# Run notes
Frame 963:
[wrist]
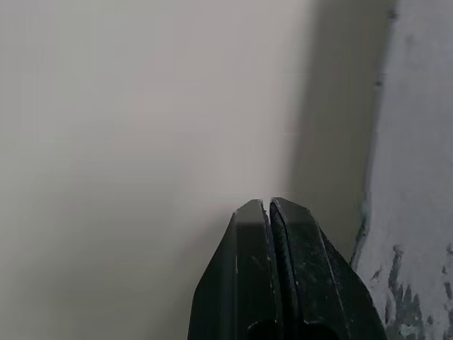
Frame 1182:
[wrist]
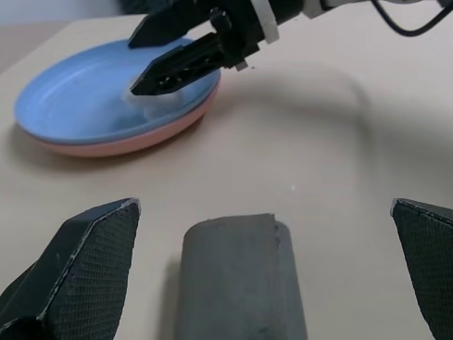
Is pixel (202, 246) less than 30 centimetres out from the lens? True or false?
true
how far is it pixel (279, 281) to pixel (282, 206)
7.9 centimetres
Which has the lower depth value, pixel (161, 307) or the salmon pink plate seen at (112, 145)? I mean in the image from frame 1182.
Pixel (161, 307) is closer.
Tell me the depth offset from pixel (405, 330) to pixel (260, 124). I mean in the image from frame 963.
About 3.8 centimetres further away.
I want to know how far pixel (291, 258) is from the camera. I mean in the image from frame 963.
6.9 centimetres from the camera.
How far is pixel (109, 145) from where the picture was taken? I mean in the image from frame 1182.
It's 27.4 centimetres away.
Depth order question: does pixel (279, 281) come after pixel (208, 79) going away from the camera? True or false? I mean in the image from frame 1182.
false
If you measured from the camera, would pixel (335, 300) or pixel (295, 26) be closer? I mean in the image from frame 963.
That's pixel (335, 300).
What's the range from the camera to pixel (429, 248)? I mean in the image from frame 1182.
It's 8.3 centimetres away.
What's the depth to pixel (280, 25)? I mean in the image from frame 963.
Somewhere near 12.8 centimetres.
